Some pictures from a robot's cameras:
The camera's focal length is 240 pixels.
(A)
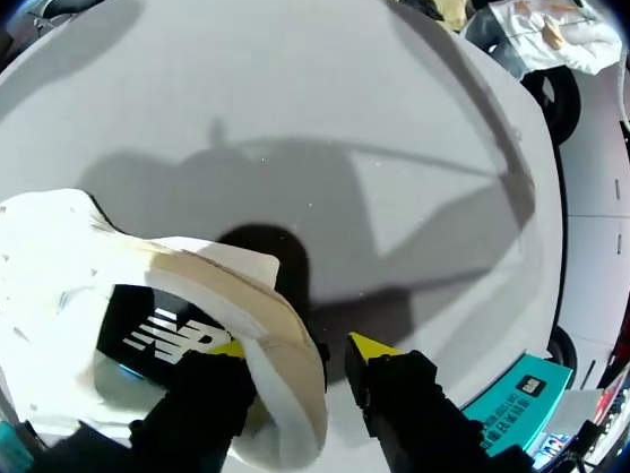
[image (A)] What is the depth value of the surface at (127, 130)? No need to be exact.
The depth is 123 millimeters.
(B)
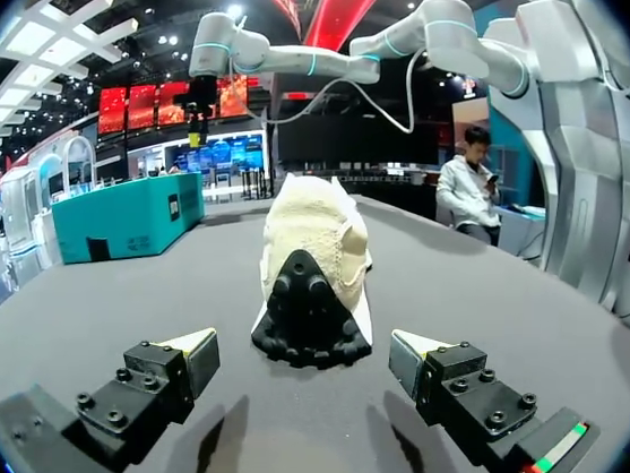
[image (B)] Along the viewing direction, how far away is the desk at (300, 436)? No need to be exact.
Roughly 95 millimeters from the viewpoint.
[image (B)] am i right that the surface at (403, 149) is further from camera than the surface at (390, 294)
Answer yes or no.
Yes
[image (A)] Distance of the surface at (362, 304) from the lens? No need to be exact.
It's roughly 182 millimeters from the lens.
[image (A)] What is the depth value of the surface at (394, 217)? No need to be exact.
Estimated at 190 millimeters.
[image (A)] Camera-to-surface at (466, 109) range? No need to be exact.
Estimated at 229 millimeters.
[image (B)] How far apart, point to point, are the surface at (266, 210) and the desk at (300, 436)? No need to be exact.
Just about 673 millimeters.
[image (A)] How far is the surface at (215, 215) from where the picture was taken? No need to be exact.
148 millimeters.
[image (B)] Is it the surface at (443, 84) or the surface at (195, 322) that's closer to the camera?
The surface at (195, 322) is closer to the camera.
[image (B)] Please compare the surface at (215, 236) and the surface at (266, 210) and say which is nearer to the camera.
The surface at (215, 236), it seems.
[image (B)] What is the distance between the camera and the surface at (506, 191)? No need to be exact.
Close to 1649 millimeters.
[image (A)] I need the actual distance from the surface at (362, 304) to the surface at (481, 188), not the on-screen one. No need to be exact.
The distance is about 203 millimeters.
